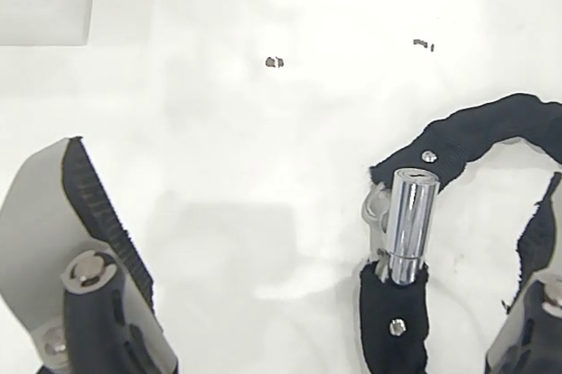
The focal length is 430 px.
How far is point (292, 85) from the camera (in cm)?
22.3
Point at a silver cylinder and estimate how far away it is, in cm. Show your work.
Location: (414, 187)
Endpoints: (396, 283), (418, 169)
Size in pixels = √((418 - 396)² + (283 - 169)²) = 116 px
Actual size ≈ 4.9 cm
Distance from the camera = focal length × actual size / size in pixels = 430 × 4.9 / 116 = 18.2 cm
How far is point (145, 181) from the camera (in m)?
0.208
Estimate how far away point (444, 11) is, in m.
0.239
